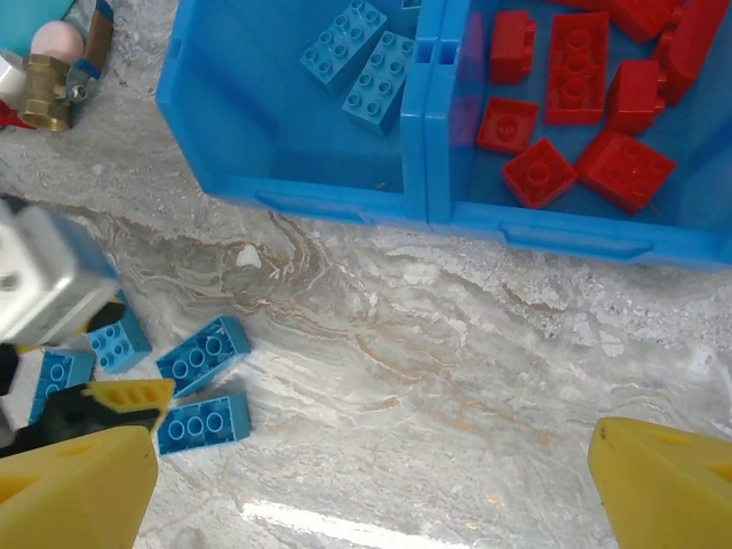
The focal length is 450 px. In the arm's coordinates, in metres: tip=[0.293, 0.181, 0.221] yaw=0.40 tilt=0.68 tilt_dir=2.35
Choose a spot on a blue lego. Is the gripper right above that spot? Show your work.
Blue lego: at (191, 365)
Going straight down, the gripper lands at: (463, 384)
Error right in the image ~ -0.190 m
Error up in the image ~ 0.015 m
Image right, in the arm's axes = (cos(yaw), sin(yaw)) = (cos(0.40), sin(0.40)) = (0.921, 0.389)
Image up, in the arm's axes = (-sin(yaw), cos(yaw)) = (-0.389, 0.921)
Move = error right * image right + error up * image up = -0.190 * (0.921, 0.389) + 0.015 * (-0.389, 0.921) = (-0.181, -0.060) m
Target = tip + move = (0.293, 0.181) + (-0.181, -0.060) = (0.112, 0.121) m
Length of the move = sqrt((-0.181)**2 + (-0.060)**2) = 0.191 m
Lined up (within 0.02 m)? 0.191 >= 0.02, so no
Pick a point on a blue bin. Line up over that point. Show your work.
Blue bin: at (675, 216)
Going straight down, the gripper lands at: (463, 384)
Error right in the image ~ 0.131 m
Error up in the image ~ 0.098 m
Image right, in the arm's axes = (cos(yaw), sin(yaw)) = (cos(0.40), sin(0.40)) = (0.921, 0.389)
Image up, in the arm's axes = (-sin(yaw), cos(yaw)) = (-0.389, 0.921)
Move = error right * image right + error up * image up = 0.131 * (0.921, 0.389) + 0.098 * (-0.389, 0.921) = (0.083, 0.141) m
Target = tip + move = (0.293, 0.181) + (0.083, 0.141) = (0.376, 0.322) m
Length of the move = sqrt(0.083**2 + 0.141**2) = 0.164 m
Lined up already (within 0.02 m)? 0.164 >= 0.02, so no
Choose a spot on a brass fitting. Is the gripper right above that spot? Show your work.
Brass fitting: at (44, 109)
Going straight down, the gripper lands at: (463, 384)
Error right in the image ~ -0.341 m
Error up in the image ~ 0.236 m
Image right, in the arm's axes = (cos(yaw), sin(yaw)) = (cos(0.40), sin(0.40)) = (0.921, 0.389)
Image up, in the arm's axes = (-sin(yaw), cos(yaw)) = (-0.389, 0.921)
Move = error right * image right + error up * image up = -0.341 * (0.921, 0.389) + 0.236 * (-0.389, 0.921) = (-0.406, 0.085) m
Target = tip + move = (0.293, 0.181) + (-0.406, 0.085) = (-0.113, 0.266) m
Length of the move = sqrt((-0.406)**2 + 0.085**2) = 0.415 m
Lined up (within 0.02 m)? 0.415 >= 0.02, so no
